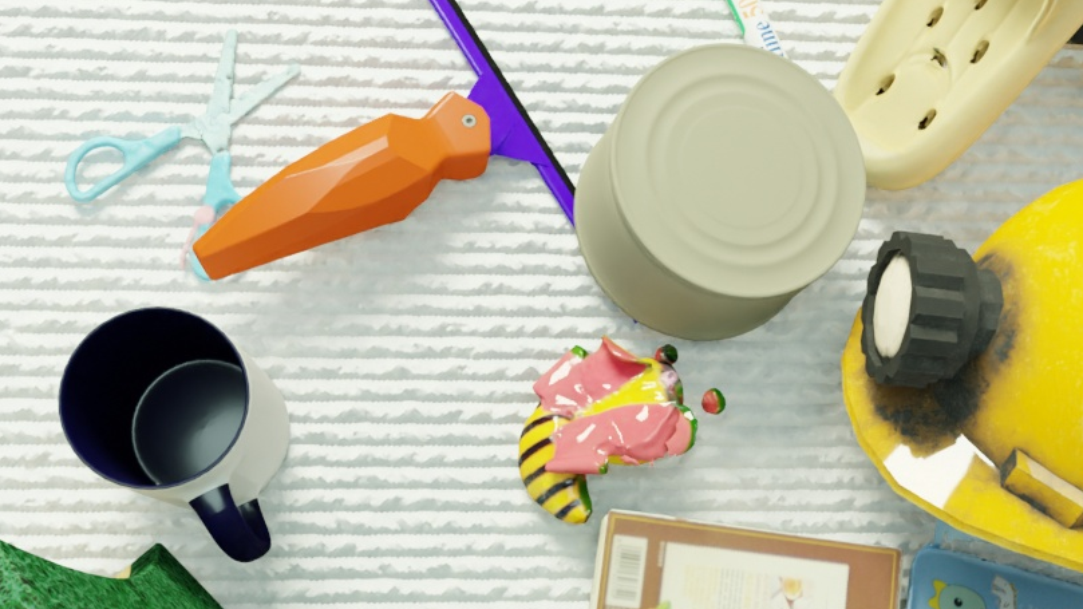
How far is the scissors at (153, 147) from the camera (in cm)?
62.2
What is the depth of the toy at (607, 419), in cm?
59.6
